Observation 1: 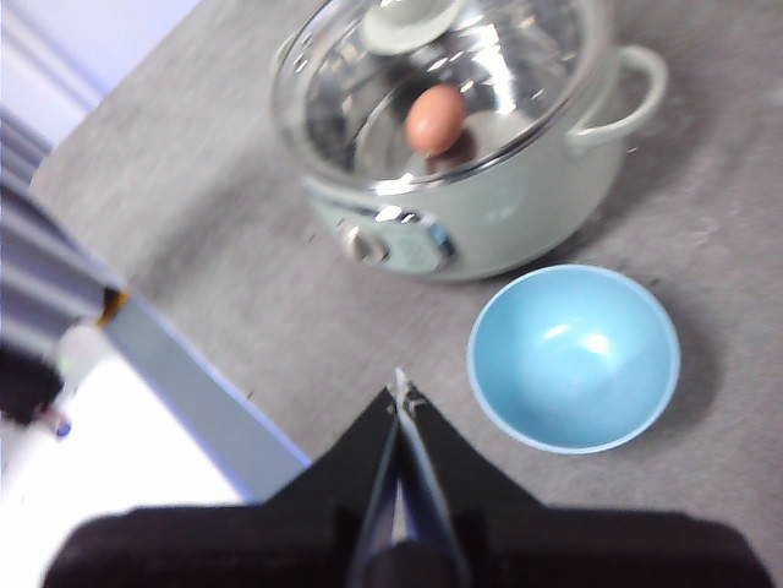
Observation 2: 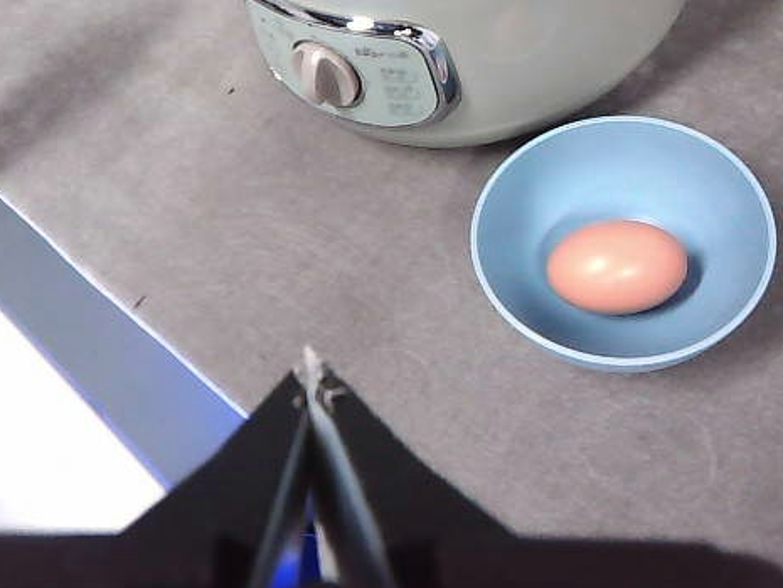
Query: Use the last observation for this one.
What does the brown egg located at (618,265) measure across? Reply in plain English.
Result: Somewhere near 42 millimetres.
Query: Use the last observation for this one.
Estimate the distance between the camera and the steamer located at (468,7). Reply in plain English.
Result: About 322 millimetres.
